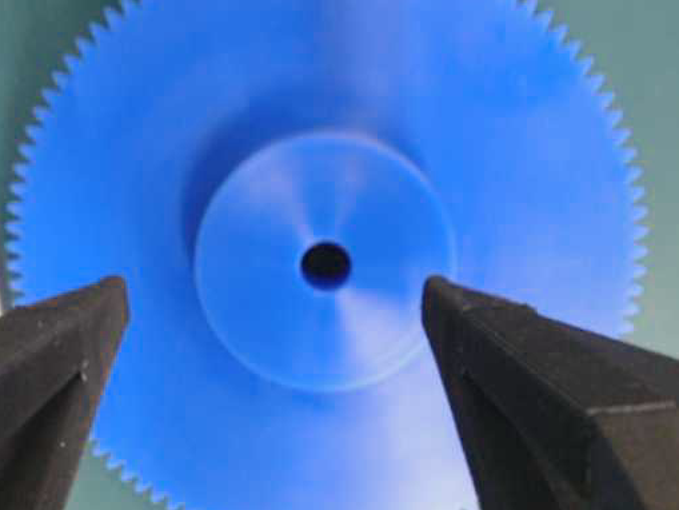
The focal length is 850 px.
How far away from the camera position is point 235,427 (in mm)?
215

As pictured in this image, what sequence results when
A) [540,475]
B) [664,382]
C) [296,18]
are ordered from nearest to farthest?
1. [664,382]
2. [540,475]
3. [296,18]

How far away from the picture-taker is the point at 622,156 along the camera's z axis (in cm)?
20.9

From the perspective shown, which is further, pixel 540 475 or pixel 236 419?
pixel 236 419

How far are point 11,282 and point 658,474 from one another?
163mm

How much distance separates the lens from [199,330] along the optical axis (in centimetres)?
20.9

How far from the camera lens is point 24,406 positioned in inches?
4.42

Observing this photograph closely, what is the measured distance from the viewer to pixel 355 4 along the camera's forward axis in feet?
0.66

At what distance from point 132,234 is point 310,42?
0.206ft

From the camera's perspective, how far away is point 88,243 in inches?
8.07

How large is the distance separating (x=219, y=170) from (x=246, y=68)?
0.03 m

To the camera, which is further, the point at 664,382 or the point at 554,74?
the point at 554,74

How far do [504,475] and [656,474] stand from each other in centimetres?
4.4

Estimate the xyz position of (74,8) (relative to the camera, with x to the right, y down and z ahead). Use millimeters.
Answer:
(-65, -60, 205)

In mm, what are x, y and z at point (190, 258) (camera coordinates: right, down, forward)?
(-37, 1, 206)

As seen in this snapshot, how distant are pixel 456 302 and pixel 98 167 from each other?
0.10 m

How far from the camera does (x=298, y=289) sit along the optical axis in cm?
20.1

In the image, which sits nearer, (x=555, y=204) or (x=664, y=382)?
(x=664, y=382)

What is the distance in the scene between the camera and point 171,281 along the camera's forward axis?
20.7 centimetres

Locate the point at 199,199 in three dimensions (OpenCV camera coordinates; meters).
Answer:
(-0.034, -0.013, 0.204)

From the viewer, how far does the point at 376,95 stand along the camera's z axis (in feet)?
0.67

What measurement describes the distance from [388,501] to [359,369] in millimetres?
41

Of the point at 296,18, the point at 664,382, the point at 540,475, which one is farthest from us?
the point at 296,18
